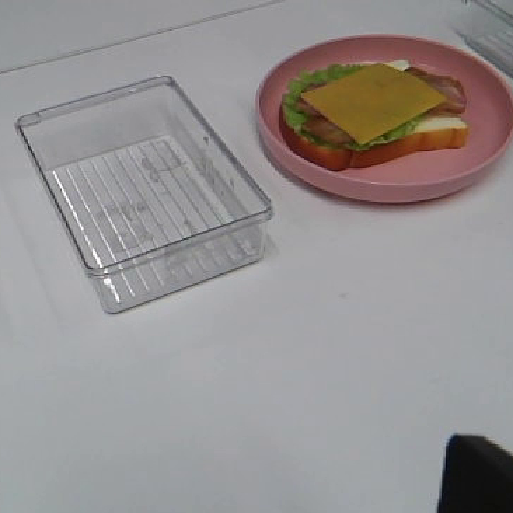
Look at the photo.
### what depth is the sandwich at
0.555 metres.

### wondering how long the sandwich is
0.150 metres.

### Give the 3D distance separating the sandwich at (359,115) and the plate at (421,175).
0.069 metres.

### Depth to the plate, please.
0.548 metres.

